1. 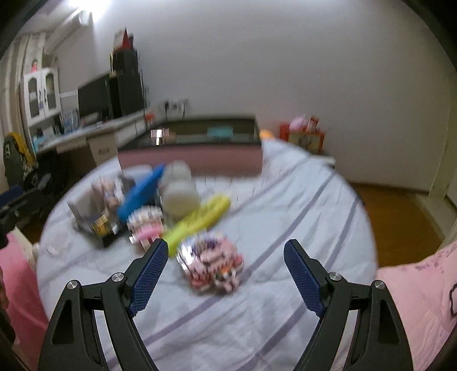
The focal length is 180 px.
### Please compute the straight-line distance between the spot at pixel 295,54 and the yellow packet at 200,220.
142.8 centimeters

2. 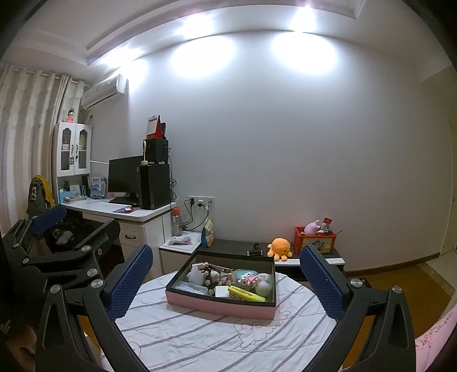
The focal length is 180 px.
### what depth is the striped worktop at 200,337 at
28.4 centimeters

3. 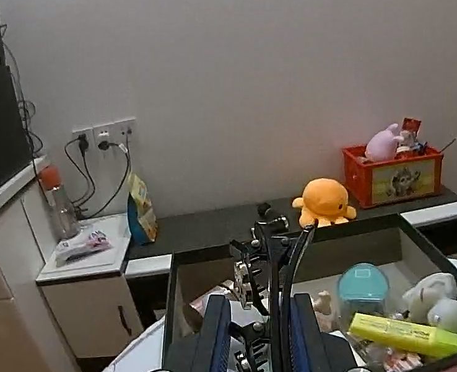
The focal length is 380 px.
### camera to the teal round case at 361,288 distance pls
34.0 centimeters

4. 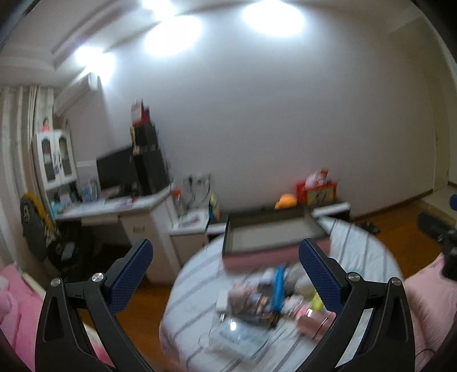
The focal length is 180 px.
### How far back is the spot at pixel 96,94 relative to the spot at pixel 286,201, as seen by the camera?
19.1 centimeters

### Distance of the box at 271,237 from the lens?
49.6 centimeters

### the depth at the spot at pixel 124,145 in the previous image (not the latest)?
129.5 centimeters

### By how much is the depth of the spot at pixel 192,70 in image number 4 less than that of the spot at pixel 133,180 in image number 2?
22.3 centimeters

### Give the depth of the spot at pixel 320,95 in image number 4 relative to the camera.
123.4 centimeters

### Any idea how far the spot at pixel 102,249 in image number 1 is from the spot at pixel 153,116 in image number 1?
139.4 centimeters

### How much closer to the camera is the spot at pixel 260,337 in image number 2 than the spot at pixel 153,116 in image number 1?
98.1 centimeters

